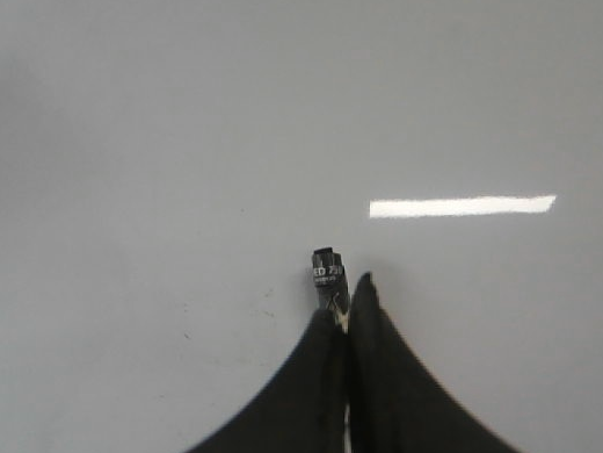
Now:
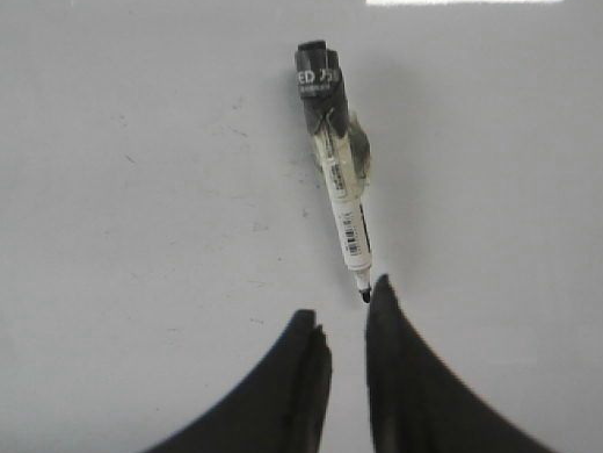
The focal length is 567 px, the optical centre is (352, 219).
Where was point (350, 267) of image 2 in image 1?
hidden
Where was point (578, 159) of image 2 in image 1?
[524, 330]
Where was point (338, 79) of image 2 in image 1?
[341, 272]
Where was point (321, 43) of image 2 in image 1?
[329, 249]
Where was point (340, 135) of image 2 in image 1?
[343, 312]
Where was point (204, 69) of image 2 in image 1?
[246, 269]
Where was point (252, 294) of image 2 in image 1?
hidden
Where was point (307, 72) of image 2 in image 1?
[320, 268]
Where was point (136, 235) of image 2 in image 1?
[183, 398]
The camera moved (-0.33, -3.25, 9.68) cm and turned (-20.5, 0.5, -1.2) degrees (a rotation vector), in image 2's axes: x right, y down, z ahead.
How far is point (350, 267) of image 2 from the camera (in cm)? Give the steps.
Same point in image 1: hidden, so can't triangulate
Depth by eye ≈ 29.2 cm
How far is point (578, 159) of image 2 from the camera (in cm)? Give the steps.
Same point in image 1: (524, 330)
Lens distortion: small
With the camera's turn undone = (524, 330) rotated by (20.5, -0.5, 1.2) degrees = (517, 128)
Disparity in x = 517 - 578 = -61 px
Pixels from centre = 517 - 352 = 165 px
Depth = (focal length × move right - pixels from centre × move ahead) / disparity = (567 × (-0.33) - 165 × 9.68) / (-61) = (-187.11 - 1597.2) / (-61) = -1784.31 / (-61) = 29.3 cm
